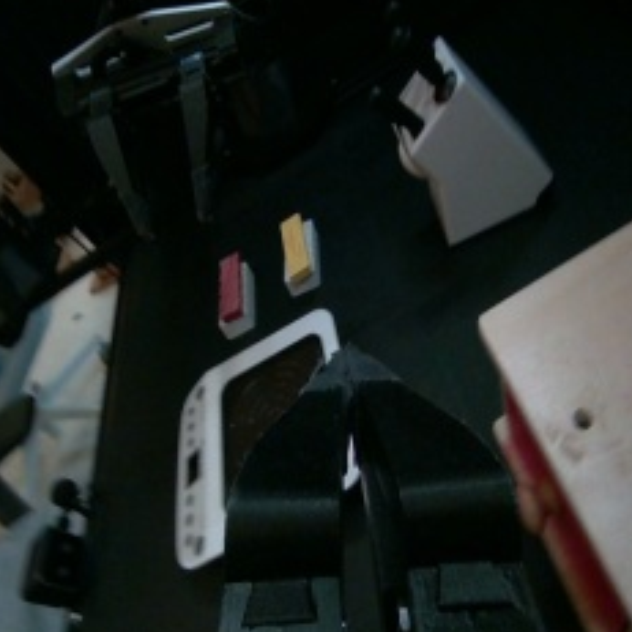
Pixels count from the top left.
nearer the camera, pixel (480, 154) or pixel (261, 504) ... pixel (261, 504)
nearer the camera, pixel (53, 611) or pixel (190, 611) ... pixel (190, 611)
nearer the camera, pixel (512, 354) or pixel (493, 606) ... pixel (493, 606)
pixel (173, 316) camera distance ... 23 inches
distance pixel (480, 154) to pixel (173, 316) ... 16 inches
